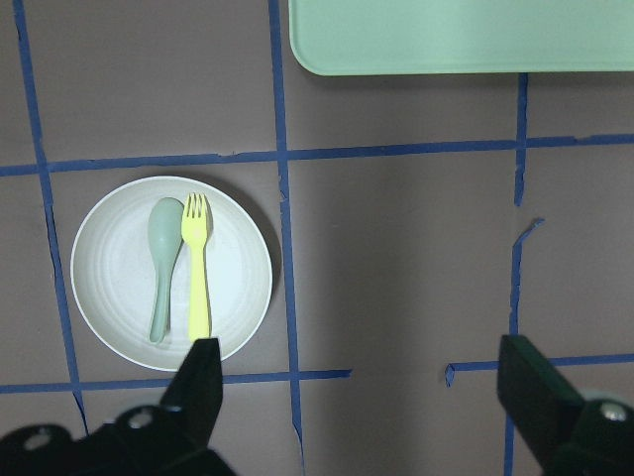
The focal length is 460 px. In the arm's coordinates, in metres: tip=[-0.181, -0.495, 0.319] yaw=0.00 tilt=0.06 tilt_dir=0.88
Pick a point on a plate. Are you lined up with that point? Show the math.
Plate: at (111, 260)
Spot straight below the gripper: (331, 223)
Offset right in the image ≈ -0.229 m
Offset up in the image ≈ -0.034 m
Image right, in the arm's axes = (cos(yaw), sin(yaw)) = (cos(0.00), sin(0.00)) = (1.000, 0.000)
Image up, in the arm's axes = (-sin(yaw), cos(yaw)) = (0.000, 1.000)
Move = offset right × image right + offset up × image up = -0.229 × (1.000, 0.000) + (-0.034) × (0.000, 1.000) = (-0.229, -0.034) m
Target = tip + move = (-0.181, -0.495) + (-0.229, -0.034) = (-0.410, -0.529) m
Length of the move = √((-0.229)² + (-0.034)²) = 0.232 m
Lined up (within 0.02 m)? 0.232 ≥ 0.02, so no
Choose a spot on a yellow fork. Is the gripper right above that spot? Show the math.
Yellow fork: at (194, 225)
Spot straight below the gripper: (331, 223)
Offset right in the image ≈ -0.137 m
Offset up in the image ≈ 0.002 m
Image right, in the arm's axes = (cos(yaw), sin(yaw)) = (cos(0.00), sin(0.00)) = (1.000, 0.000)
Image up, in the arm's axes = (-sin(yaw), cos(yaw)) = (0.000, 1.000)
Move = offset right × image right + offset up × image up = -0.137 × (1.000, 0.000) + 0.002 × (0.000, 1.000) = (-0.137, 0.002) m
Target = tip + move = (-0.181, -0.495) + (-0.137, 0.002) = (-0.318, -0.493) m
Length of the move = √((-0.137)² + 0.002²) = 0.137 m
Lined up (within 0.02 m)? 0.137 ≥ 0.02, so no
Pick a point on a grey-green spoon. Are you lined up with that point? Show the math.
Grey-green spoon: at (163, 225)
Spot straight below the gripper: (331, 223)
Offset right in the image ≈ -0.169 m
Offset up in the image ≈ 0.003 m
Image right, in the arm's axes = (cos(yaw), sin(yaw)) = (cos(0.00), sin(0.00)) = (1.000, 0.000)
Image up, in the arm's axes = (-sin(yaw), cos(yaw)) = (0.000, 1.000)
Move = offset right × image right + offset up × image up = -0.169 × (1.000, 0.000) + 0.003 × (0.000, 1.000) = (-0.169, 0.003) m
Target = tip + move = (-0.181, -0.495) + (-0.169, 0.003) = (-0.350, -0.492) m
Length of the move = √((-0.169)² + 0.003²) = 0.169 m
Lined up (within 0.02 m)? 0.169 ≥ 0.02, so no
